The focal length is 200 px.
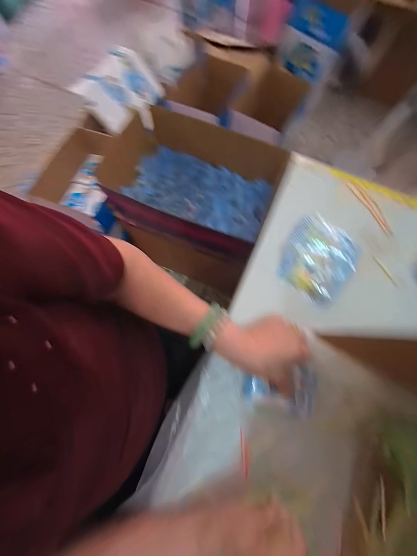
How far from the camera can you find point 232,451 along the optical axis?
293mm

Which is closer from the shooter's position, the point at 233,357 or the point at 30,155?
the point at 233,357

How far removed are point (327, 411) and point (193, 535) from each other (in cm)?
24.5

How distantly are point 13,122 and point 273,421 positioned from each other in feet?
6.97

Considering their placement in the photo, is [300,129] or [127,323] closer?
[127,323]

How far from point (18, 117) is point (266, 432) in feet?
7.11

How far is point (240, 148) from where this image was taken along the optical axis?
579mm

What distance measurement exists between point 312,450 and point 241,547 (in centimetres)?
15.2

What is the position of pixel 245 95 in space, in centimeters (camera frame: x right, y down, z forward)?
(15.0, -74.2, 81.2)

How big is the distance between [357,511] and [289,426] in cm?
11.6

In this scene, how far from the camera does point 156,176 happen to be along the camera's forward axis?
608 millimetres

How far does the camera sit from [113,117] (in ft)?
2.43

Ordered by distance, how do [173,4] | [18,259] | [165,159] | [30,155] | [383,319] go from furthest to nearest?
[173,4] → [30,155] → [165,159] → [383,319] → [18,259]

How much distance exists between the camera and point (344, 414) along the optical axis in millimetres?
305

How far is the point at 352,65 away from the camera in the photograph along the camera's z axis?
3.743 feet

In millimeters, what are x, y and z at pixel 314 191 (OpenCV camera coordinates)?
(226, -185, 425)

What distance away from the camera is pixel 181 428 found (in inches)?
12.13

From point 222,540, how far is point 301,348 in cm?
24.8

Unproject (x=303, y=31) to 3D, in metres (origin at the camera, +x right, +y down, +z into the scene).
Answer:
(0.521, -1.353, 1.096)

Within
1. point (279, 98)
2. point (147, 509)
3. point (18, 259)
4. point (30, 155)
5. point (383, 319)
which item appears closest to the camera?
point (18, 259)

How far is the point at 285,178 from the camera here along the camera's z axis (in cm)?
44.4

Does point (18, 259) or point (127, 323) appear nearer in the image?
point (18, 259)

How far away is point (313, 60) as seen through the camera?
112.2cm
